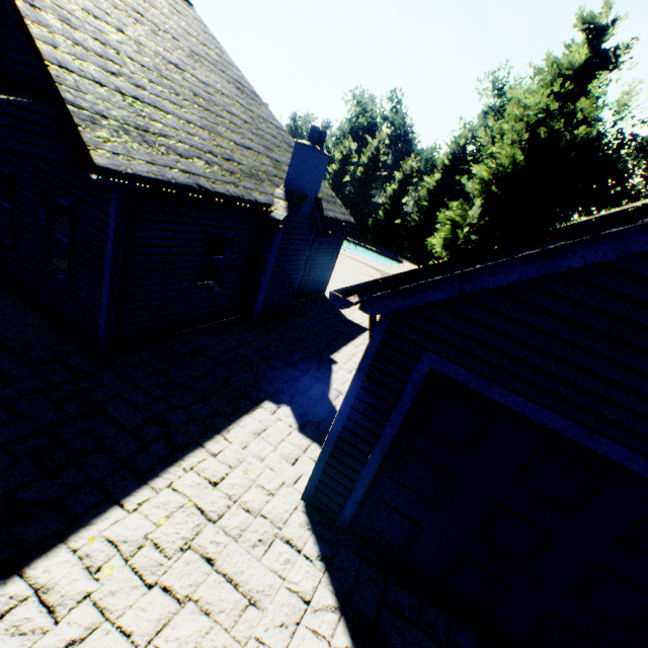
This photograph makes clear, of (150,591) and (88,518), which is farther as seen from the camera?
(88,518)

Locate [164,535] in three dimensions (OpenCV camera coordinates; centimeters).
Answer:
(-190, 252, 387)

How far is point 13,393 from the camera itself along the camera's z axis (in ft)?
16.1

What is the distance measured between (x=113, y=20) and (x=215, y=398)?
25.3ft

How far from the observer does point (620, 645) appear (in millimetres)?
3473

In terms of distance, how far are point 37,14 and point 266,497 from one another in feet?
26.5

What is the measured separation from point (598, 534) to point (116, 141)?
8.18m

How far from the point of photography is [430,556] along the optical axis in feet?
13.9

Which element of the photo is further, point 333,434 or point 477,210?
point 477,210

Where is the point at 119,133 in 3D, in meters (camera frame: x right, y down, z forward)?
(-3.34, -3.12, 5.30)

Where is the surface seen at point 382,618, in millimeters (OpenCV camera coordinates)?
(691, 3491, 3846)

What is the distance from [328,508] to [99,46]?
8.72 m

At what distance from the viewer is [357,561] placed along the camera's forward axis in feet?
14.3

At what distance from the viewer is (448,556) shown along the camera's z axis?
4.13 m

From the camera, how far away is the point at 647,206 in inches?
87.6

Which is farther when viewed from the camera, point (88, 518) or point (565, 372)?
point (88, 518)

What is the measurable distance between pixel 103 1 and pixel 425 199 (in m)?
41.0

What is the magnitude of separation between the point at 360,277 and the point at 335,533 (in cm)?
1824

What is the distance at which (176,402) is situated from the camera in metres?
5.88

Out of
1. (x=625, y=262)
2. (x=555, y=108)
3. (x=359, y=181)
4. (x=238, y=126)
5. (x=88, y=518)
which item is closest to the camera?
(x=625, y=262)

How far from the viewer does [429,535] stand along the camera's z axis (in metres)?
4.18

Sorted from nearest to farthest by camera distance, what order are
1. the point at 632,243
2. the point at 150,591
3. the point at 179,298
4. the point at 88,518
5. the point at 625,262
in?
the point at 632,243 → the point at 625,262 → the point at 150,591 → the point at 88,518 → the point at 179,298

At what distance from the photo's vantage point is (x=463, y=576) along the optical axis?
13.4ft
